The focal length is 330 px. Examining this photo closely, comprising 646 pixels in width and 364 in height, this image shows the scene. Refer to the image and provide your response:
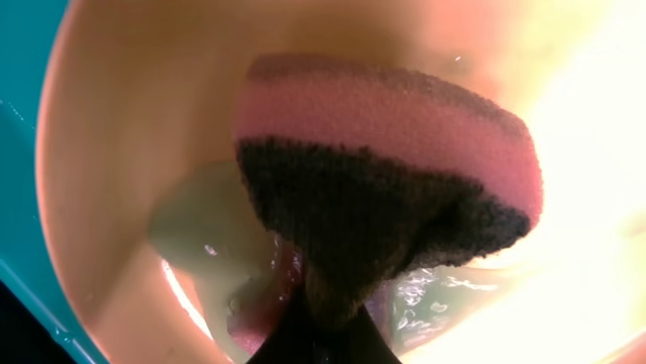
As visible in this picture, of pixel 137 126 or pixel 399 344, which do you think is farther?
pixel 399 344

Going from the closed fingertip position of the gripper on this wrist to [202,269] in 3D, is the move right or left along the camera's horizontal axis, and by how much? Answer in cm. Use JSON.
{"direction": "left", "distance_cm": 3.3}

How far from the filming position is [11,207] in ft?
0.26

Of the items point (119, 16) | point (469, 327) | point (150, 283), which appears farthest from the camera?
point (469, 327)

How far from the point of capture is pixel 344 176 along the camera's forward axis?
0.226ft

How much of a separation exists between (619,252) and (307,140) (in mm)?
98

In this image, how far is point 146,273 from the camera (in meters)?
0.09

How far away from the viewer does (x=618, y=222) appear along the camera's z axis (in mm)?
90

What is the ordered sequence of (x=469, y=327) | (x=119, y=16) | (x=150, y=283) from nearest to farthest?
(x=119, y=16), (x=150, y=283), (x=469, y=327)

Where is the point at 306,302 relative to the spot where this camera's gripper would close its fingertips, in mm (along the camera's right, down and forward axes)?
(-3, -6, -19)

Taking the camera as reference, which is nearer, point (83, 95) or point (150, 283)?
point (83, 95)

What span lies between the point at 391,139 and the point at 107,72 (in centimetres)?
6.0

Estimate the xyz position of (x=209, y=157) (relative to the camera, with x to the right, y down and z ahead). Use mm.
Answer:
(-28, -6, 80)

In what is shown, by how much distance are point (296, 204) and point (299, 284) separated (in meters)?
0.03

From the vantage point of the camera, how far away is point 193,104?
0.241ft

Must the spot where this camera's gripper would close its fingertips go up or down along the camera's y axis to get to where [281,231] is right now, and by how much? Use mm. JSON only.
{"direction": "up", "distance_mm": 23}

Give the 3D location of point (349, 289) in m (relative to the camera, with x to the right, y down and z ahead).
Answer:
(0.005, 0.024, 0.074)

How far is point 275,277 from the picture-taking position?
8.9cm

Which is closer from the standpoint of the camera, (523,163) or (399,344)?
(523,163)

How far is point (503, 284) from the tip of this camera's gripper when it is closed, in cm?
5.7

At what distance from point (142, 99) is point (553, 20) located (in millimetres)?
88

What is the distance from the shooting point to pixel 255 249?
8.7 centimetres

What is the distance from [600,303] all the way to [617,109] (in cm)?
6.7

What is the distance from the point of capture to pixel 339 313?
7.1 centimetres

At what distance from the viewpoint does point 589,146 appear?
79 millimetres

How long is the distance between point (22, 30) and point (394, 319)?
118 mm

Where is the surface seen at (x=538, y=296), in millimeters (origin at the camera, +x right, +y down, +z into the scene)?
(69, 37, 105)
